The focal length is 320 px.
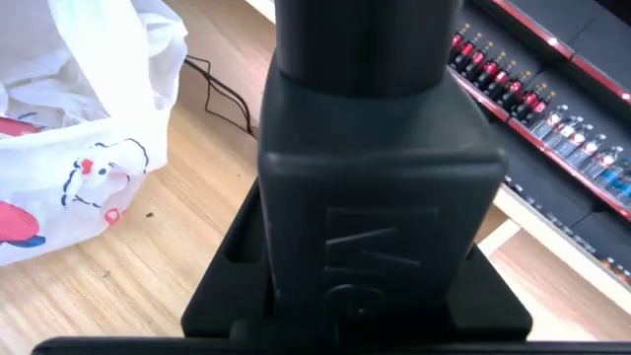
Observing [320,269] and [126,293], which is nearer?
[320,269]

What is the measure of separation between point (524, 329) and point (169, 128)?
38.3 cm

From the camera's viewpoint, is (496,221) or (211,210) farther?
(496,221)

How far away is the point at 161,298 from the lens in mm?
215

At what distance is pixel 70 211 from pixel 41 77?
19.2 cm

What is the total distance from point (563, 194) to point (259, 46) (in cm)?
203.1

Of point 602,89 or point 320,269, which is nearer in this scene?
point 320,269

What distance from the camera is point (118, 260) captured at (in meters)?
0.218

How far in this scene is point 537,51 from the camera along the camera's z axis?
65.52 inches

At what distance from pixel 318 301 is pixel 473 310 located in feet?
0.109

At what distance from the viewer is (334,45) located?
52 millimetres

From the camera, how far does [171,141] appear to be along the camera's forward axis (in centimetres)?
35.9

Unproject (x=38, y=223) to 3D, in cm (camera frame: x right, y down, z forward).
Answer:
(-14.5, 2.4, 17.0)

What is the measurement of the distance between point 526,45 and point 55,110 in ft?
6.675

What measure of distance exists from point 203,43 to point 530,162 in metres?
1.940

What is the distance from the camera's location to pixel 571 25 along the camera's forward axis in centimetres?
157.8

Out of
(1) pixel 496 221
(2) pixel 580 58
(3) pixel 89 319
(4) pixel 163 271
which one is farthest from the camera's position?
(2) pixel 580 58

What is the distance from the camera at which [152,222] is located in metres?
0.259

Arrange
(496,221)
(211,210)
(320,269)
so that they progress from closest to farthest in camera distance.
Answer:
(320,269) → (211,210) → (496,221)

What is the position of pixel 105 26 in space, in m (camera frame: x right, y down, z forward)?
(-0.156, -0.114, 0.240)

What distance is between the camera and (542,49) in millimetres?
1629

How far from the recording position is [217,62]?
1.786ft

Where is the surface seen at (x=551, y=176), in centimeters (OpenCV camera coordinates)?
(135.3, -1.4, 182.8)
